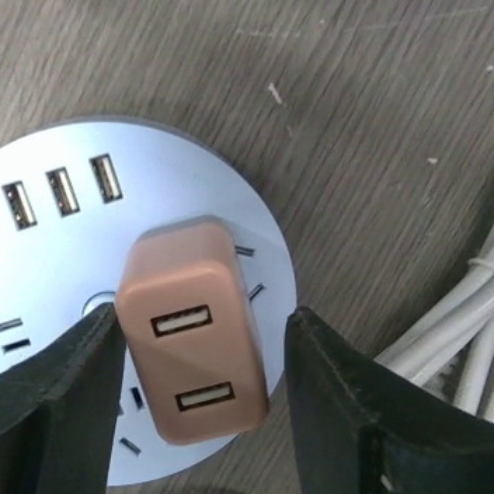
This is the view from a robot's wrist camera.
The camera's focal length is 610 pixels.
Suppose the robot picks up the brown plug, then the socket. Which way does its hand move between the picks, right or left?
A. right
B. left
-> B
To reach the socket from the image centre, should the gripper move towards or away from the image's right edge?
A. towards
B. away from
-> B
